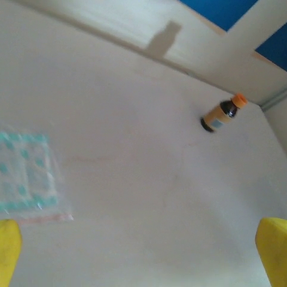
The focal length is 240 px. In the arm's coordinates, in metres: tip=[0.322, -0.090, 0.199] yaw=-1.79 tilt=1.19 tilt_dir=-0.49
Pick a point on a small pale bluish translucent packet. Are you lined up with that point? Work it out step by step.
Small pale bluish translucent packet: pixel (21, 172)
Going straight down, the gripper lands at: (28, 283)
Gap right in the picture ≈ -0.037 m
Gap up in the picture ≈ 0.103 m
Picture right, in the arm's axes = (cos(yaw), sin(yaw)) = (cos(-1.79), sin(-1.79)) = (-0.217, -0.976)
Picture up, in the arm's axes = (-sin(yaw), cos(yaw)) = (0.976, -0.217)
Move = gap right × picture right + gap up × picture up = -0.037 × (-0.217, -0.976) + 0.103 × (0.976, -0.217) = (0.109, 0.014) m
Target = tip + move = (0.322, -0.090) + (0.109, 0.014) = (0.431, -0.076) m
Distance to move = √(0.109² + 0.014²) = 0.110 m
Lined up (within 0.02 m)? 0.110 ≥ 0.02, so no
